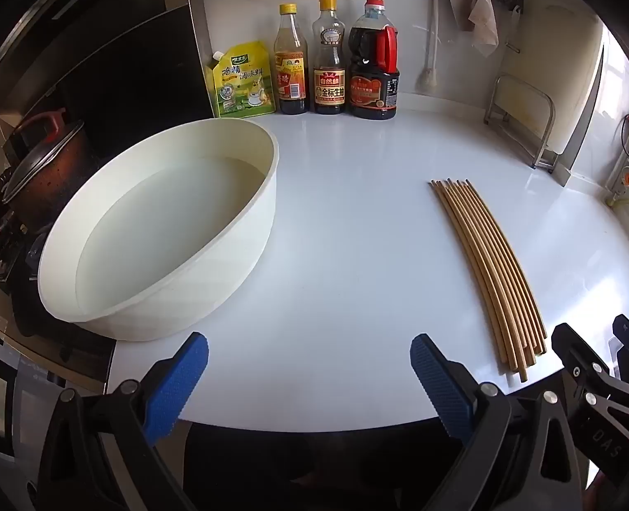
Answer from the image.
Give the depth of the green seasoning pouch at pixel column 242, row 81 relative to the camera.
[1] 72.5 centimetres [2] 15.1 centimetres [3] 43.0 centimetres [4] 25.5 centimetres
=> 3
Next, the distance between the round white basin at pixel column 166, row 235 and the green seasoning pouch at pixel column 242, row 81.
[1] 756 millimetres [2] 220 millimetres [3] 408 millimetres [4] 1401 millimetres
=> 3
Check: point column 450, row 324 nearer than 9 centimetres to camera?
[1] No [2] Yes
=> 1
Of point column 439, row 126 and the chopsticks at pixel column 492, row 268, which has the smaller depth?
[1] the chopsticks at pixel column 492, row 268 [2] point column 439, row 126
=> 1
